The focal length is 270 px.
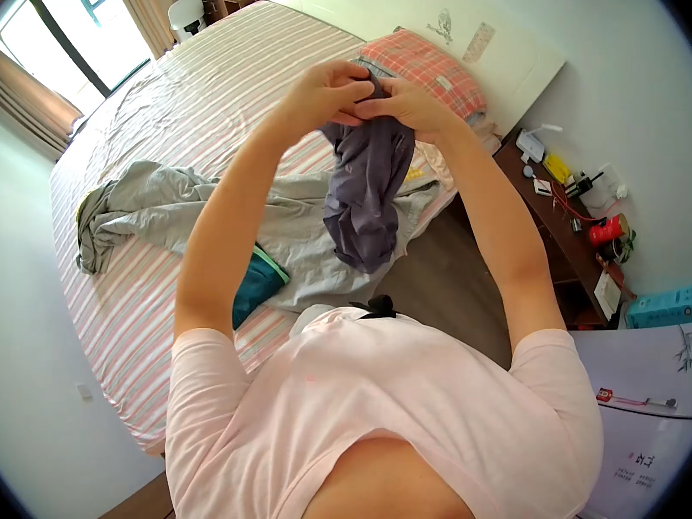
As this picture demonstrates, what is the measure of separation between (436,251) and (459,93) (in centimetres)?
83.5

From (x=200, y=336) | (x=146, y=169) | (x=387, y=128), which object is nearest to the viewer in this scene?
(x=200, y=336)

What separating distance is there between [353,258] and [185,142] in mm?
917

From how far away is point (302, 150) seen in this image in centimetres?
95.2

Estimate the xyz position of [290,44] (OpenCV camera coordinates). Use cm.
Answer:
(-29.5, -116.3, 107.8)

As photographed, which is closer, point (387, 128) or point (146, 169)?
point (387, 128)

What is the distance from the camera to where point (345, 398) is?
219mm

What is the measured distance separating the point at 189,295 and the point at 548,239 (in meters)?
1.254

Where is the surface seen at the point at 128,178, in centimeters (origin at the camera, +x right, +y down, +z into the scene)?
(-89.6, -32.6, 78.9)

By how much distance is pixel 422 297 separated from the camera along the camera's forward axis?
137.1 cm

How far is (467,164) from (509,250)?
11.2cm

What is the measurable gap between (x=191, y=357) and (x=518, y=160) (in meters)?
1.235

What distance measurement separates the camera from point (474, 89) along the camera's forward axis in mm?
816

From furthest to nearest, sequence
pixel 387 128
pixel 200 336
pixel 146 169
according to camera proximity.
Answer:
1. pixel 146 169
2. pixel 387 128
3. pixel 200 336

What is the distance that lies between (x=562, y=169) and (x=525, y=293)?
110.0 centimetres

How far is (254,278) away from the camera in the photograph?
30.79 inches

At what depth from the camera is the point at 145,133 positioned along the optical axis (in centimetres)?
98.4

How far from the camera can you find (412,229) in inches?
36.15

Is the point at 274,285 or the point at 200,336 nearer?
the point at 200,336

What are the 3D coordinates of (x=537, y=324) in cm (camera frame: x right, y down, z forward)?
(21.7, 7.6, 23.8)

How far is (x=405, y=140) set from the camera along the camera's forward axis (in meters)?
0.302

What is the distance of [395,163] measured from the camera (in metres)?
0.354
